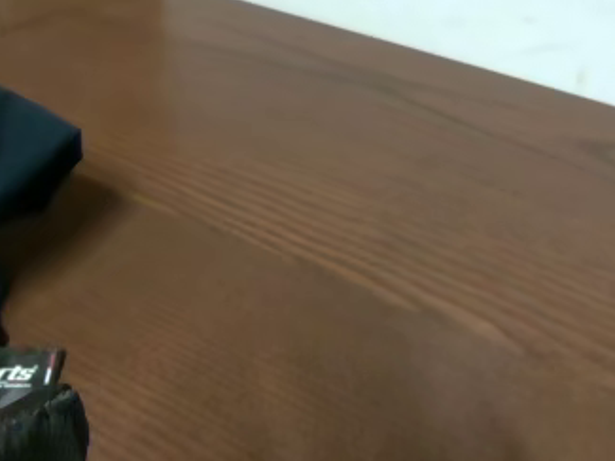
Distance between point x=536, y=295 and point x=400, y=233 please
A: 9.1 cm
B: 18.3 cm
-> A
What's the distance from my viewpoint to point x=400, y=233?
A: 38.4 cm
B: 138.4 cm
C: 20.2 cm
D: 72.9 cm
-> A
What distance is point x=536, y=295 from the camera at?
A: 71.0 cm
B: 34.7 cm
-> B
